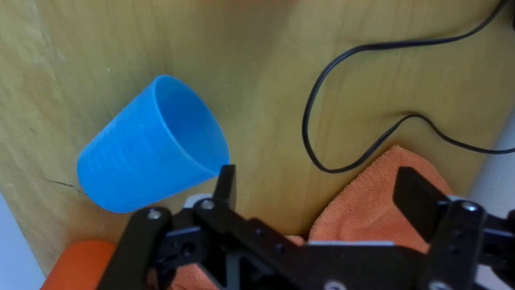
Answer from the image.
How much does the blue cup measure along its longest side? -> About 10.0 cm.
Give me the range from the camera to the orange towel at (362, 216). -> About 30.7 cm.
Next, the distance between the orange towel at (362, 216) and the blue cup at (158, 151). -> About 22.5 cm.
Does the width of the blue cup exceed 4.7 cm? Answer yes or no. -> Yes.
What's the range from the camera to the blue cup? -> About 16.9 cm.
